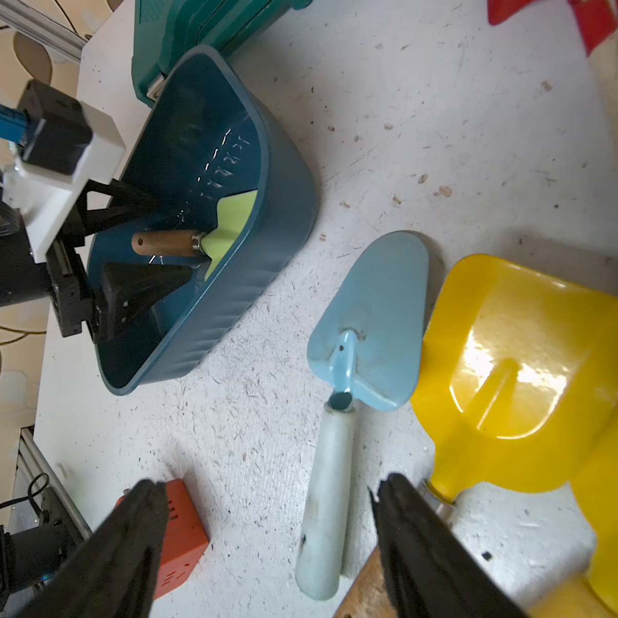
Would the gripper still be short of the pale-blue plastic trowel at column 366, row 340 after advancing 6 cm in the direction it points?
yes
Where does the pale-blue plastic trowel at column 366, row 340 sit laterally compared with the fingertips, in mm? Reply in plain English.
In the left-right direction, the pale-blue plastic trowel at column 366, row 340 is displaced from the claw by 51 mm right.
